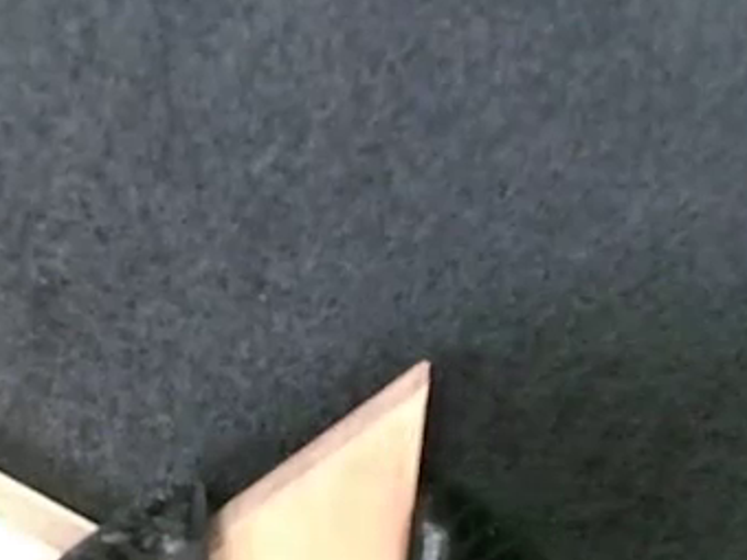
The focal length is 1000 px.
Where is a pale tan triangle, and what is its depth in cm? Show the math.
Location: (332, 541)
Edge pixels: (213, 523), (407, 547)
Apparent size = √((407 - 213)² + (547 - 523)²) = 195 px
True size ≈ 2.4 cm
Depth = focal length · true size / apparent size = 1000 · 2.4 / 195 = 12.3 cm
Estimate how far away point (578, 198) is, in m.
0.108
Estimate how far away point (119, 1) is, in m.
0.101
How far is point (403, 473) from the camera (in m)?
0.118
